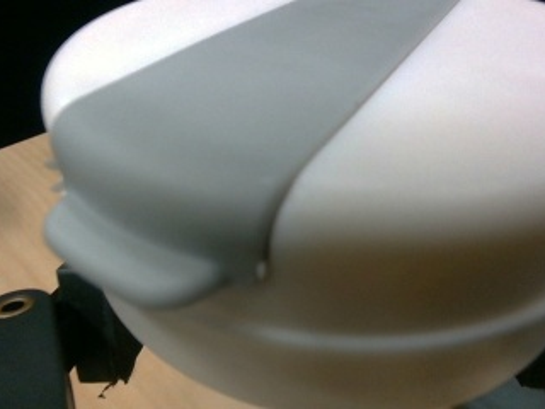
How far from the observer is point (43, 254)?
280mm

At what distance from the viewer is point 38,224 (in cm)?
30.9

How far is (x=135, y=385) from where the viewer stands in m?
0.199

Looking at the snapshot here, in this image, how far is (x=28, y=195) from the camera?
34.1cm

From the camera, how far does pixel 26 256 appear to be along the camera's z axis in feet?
0.917
